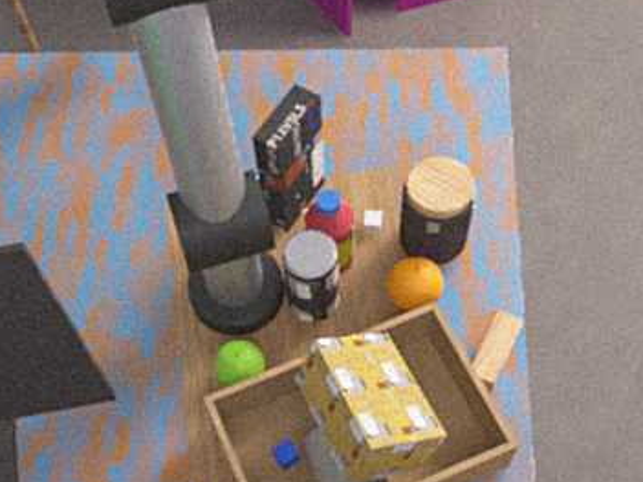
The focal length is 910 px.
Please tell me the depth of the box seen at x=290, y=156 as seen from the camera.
1.132 metres.
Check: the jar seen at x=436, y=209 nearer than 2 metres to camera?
Yep.
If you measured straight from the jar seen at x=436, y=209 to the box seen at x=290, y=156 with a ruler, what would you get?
0.190 metres.
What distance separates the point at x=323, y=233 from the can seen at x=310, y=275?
0.060 metres.
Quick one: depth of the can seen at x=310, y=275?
1.066 metres.
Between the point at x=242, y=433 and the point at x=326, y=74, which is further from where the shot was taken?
The point at x=326, y=74.
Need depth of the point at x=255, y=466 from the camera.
1.062 metres.
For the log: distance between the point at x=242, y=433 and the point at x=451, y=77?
0.622 metres.
